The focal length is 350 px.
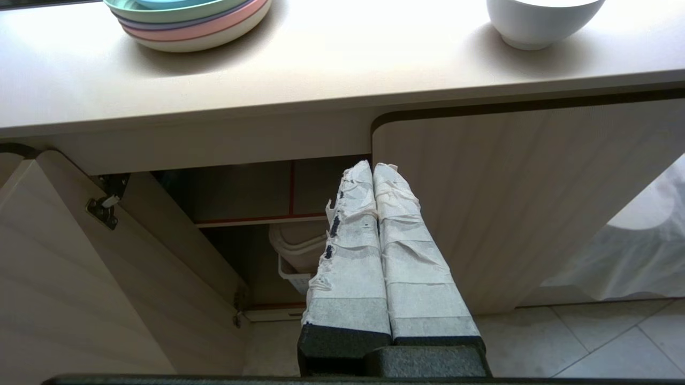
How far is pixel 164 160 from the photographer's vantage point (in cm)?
45.5

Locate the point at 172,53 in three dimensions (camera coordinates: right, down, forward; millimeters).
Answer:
(-213, -181, 437)

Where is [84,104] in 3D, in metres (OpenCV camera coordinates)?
(-0.290, -0.105, 0.390)

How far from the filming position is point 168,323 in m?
0.676

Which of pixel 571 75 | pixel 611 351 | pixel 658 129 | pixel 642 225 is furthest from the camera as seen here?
pixel 611 351

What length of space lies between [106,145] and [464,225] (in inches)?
21.53

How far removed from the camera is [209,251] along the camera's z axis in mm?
844

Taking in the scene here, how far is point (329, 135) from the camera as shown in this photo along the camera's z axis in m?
0.425

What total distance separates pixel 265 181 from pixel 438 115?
54.9 centimetres

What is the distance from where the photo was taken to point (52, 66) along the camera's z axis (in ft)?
1.447

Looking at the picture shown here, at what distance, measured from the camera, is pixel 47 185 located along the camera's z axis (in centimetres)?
42.9

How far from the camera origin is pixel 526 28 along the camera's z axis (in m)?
0.343

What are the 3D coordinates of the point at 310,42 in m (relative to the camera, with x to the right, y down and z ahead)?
(-0.039, -0.191, 0.428)

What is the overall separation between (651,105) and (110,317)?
0.771 meters

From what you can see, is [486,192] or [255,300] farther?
[255,300]

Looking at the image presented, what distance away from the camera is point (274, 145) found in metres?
0.440

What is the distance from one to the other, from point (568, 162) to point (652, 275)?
60.3cm

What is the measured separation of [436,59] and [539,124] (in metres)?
0.144

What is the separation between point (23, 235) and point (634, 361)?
140.7 centimetres

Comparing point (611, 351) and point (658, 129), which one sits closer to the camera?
point (658, 129)

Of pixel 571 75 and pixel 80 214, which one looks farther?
pixel 80 214

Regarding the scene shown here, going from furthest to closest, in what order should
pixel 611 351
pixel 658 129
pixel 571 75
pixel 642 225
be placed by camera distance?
pixel 611 351 > pixel 642 225 > pixel 658 129 > pixel 571 75

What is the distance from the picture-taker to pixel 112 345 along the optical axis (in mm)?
533
